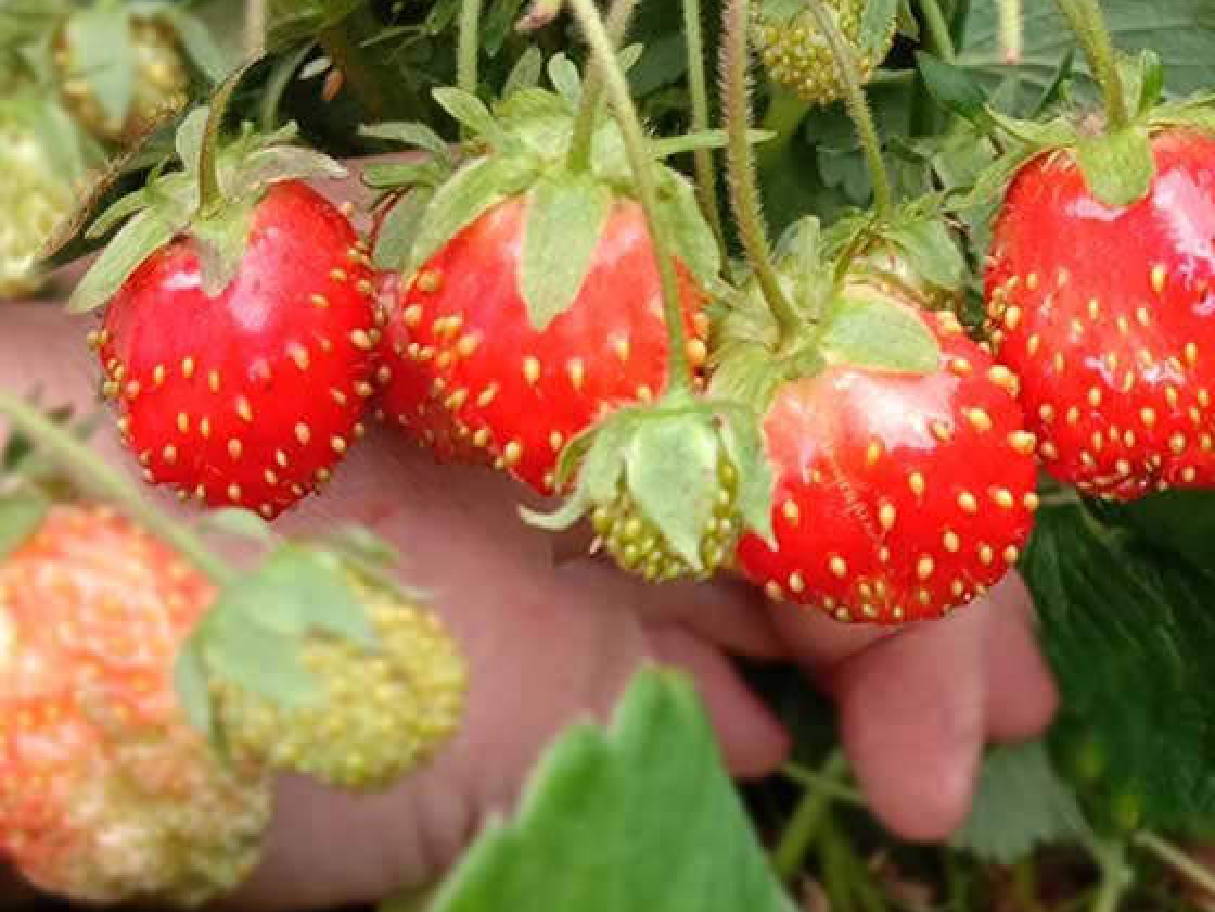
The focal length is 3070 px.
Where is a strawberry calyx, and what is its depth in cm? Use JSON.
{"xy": [198, 207], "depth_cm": 26.8}
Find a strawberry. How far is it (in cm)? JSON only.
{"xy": [237, 333], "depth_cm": 27.0}
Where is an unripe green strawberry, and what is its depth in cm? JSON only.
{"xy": [359, 698], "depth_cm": 21.9}
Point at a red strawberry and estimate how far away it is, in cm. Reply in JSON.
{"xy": [1150, 322], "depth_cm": 28.5}
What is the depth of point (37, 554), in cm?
22.2
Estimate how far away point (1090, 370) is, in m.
0.286
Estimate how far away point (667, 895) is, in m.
0.229
